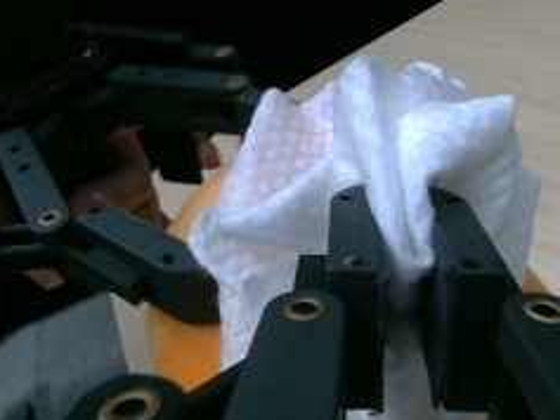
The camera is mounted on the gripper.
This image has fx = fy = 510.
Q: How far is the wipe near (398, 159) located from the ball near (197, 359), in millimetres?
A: 69 mm
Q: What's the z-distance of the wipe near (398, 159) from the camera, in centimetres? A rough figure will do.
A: 9 cm
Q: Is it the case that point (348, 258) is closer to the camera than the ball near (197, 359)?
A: yes
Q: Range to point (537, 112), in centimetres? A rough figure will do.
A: 33 cm
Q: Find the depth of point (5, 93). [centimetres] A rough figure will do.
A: 17 cm
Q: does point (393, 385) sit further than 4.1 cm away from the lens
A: yes
